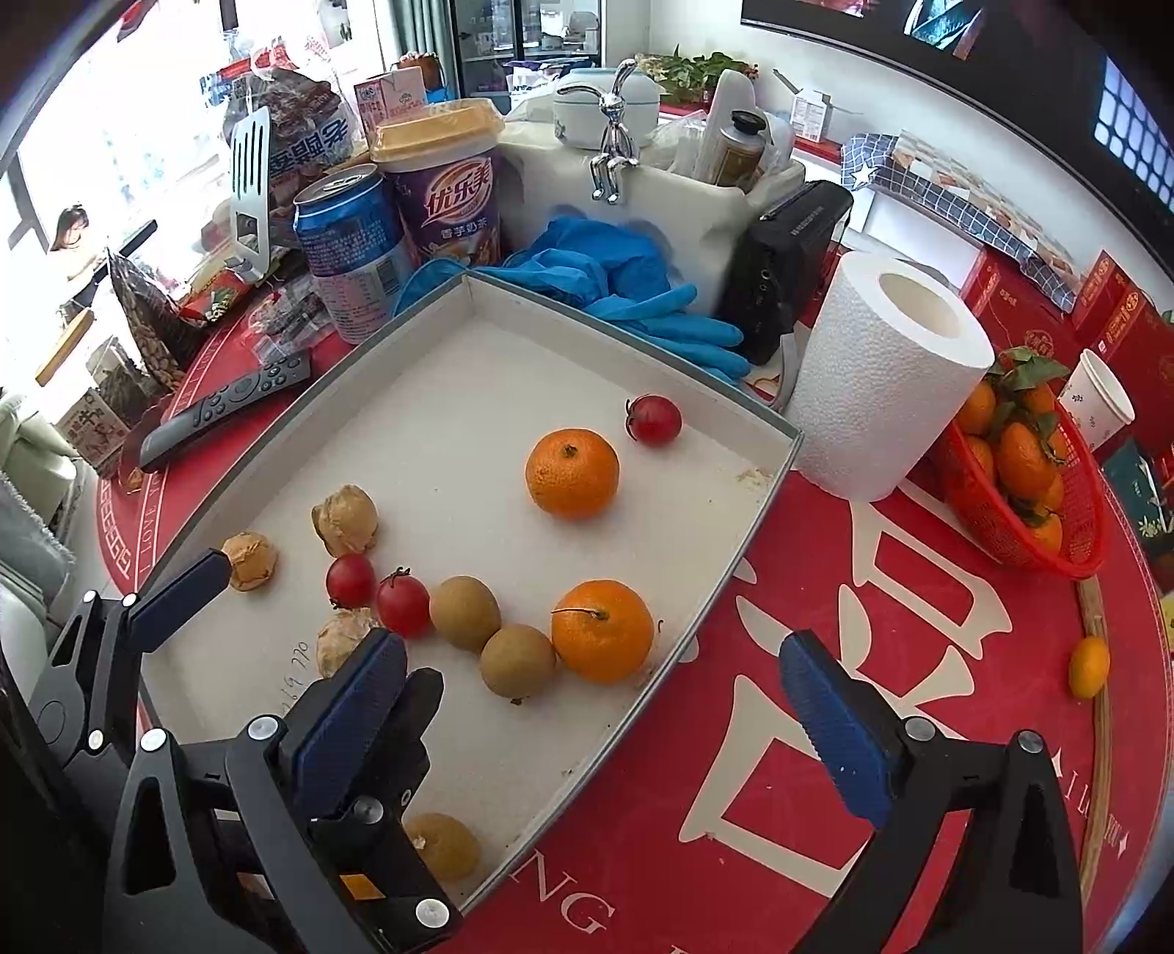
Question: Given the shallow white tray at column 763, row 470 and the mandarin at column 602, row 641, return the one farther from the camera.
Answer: The shallow white tray

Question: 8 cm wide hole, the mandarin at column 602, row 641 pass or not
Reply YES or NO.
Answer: YES

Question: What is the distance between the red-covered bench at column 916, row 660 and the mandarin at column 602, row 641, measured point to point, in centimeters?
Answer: 15.1 cm

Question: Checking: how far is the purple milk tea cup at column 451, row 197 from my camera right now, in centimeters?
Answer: 21.2 cm

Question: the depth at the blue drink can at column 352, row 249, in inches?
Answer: 7.8 in

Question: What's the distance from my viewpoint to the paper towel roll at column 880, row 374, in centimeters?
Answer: 14.3 cm

